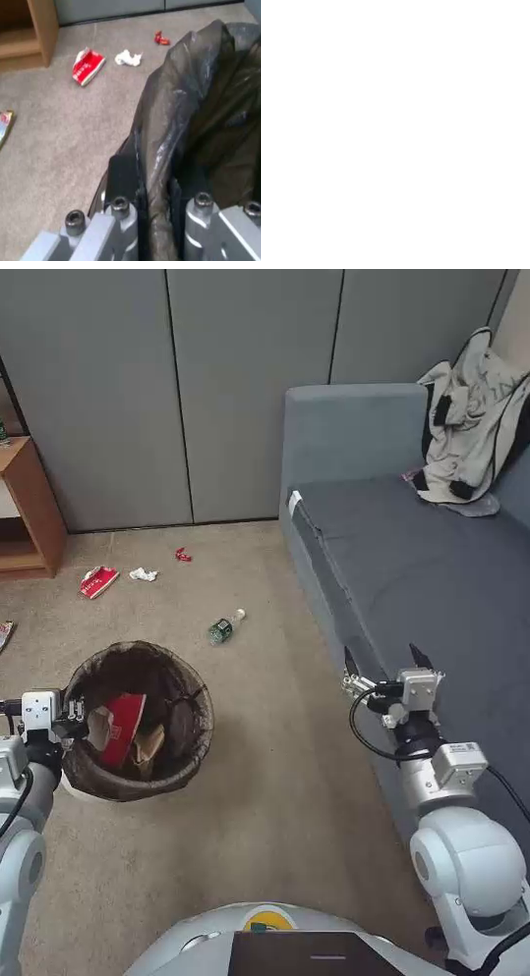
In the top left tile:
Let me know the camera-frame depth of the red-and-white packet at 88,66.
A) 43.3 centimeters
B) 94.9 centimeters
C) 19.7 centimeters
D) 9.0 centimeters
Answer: B
